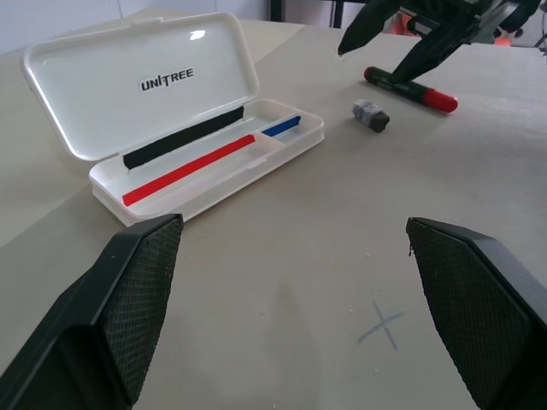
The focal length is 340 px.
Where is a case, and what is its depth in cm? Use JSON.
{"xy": [141, 90], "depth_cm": 28.1}
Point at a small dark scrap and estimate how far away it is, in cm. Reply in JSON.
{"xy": [369, 114], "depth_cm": 33.6}
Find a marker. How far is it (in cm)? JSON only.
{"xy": [414, 91], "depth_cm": 39.7}
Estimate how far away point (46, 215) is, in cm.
24.9
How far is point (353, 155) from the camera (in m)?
0.308
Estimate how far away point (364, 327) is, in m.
0.173
